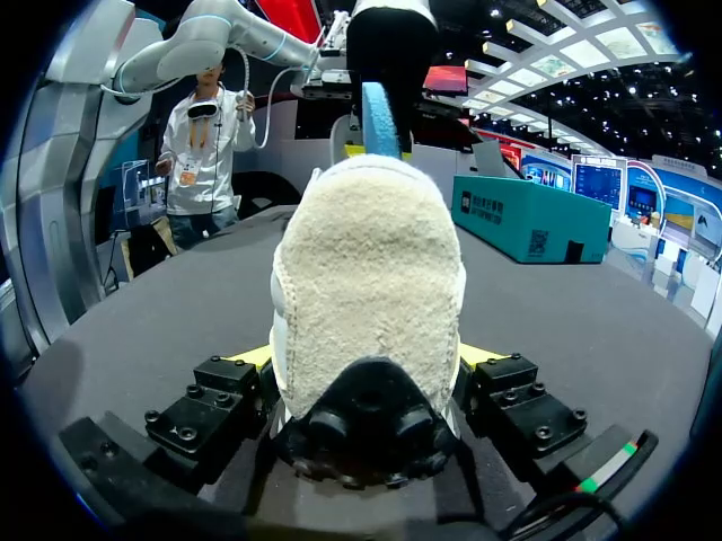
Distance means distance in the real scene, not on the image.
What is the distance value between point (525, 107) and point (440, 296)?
696.6cm

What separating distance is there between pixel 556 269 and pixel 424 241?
40.7 cm

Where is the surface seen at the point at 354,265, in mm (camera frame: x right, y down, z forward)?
(-3, 2, 67)

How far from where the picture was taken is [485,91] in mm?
4234

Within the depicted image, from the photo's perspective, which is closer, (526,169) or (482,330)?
(482,330)

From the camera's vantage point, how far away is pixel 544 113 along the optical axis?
4071 mm

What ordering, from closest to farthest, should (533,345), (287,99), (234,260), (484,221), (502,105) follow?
(533,345) < (234,260) < (484,221) < (287,99) < (502,105)

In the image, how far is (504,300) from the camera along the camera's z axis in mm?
236

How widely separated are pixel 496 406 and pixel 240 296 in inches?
9.66

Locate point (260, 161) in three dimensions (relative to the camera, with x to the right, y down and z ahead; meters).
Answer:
(-1.189, -1.094, 2.332)

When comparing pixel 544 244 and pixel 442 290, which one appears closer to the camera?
pixel 442 290

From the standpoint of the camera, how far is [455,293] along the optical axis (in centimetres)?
6.9

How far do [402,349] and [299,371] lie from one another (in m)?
0.031

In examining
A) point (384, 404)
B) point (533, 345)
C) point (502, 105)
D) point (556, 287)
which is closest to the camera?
point (384, 404)

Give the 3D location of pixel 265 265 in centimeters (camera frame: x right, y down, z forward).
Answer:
(-14.1, 0.8, 31.4)

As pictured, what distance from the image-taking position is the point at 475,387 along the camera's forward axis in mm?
75

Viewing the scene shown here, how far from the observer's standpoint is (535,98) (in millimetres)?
3909

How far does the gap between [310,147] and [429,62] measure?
8.210 feet

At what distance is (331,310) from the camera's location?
66mm

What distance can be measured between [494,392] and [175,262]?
0.437 metres

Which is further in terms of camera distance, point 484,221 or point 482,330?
point 484,221

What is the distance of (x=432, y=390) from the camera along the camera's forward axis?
0.211 feet

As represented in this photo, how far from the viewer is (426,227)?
68 mm
